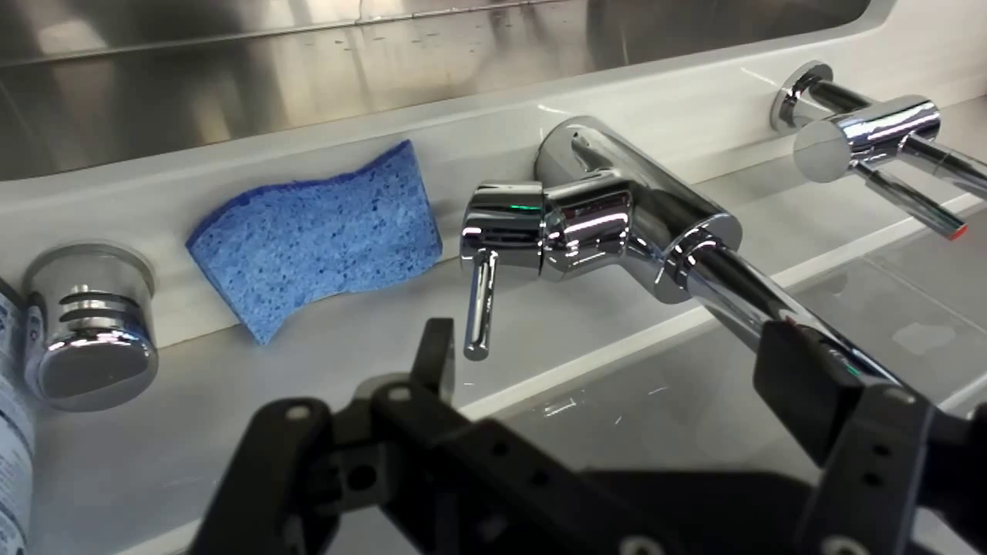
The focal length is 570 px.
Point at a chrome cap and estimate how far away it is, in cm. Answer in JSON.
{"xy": [92, 327], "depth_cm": 20.5}
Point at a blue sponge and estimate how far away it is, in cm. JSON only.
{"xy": [320, 235], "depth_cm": 26.5}
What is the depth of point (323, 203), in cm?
25.6
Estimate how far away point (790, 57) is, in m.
0.39
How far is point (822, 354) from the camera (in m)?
0.13
